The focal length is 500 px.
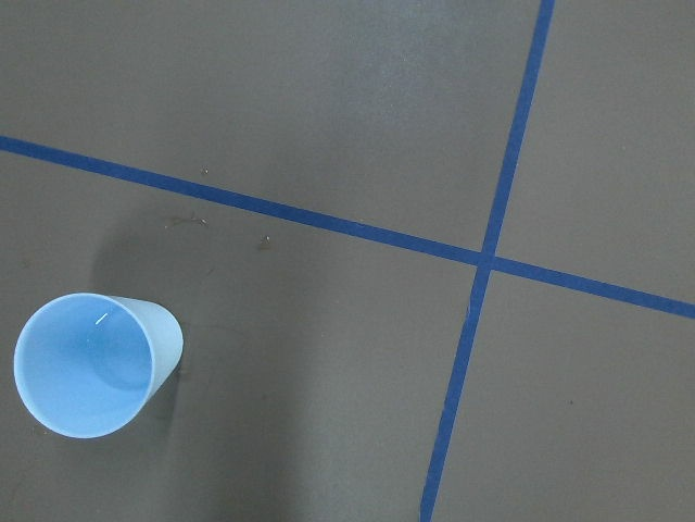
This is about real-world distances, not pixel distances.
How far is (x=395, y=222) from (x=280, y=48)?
14.6 centimetres

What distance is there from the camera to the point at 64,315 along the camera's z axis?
29.2 cm

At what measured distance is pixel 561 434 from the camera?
353mm

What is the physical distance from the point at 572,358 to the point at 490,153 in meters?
0.16

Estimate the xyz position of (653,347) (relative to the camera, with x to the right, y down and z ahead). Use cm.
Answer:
(21.7, 6.3, 35.4)

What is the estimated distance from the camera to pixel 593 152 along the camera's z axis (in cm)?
35.5

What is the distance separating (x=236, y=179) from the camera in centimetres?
35.0

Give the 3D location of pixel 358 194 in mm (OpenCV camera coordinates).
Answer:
(8, -46, 352)

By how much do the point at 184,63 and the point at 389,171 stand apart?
0.533ft

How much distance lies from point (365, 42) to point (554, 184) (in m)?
0.17

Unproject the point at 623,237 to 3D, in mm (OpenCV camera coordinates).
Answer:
(196, -15, 355)

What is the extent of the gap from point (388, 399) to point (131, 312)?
180mm

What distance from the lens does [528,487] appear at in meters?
0.35

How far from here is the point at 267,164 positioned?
35.1cm

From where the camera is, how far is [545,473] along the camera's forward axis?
35.3 centimetres

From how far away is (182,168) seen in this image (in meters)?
0.35

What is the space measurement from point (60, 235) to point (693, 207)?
0.45 metres

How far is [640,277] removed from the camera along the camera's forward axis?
0.35 metres
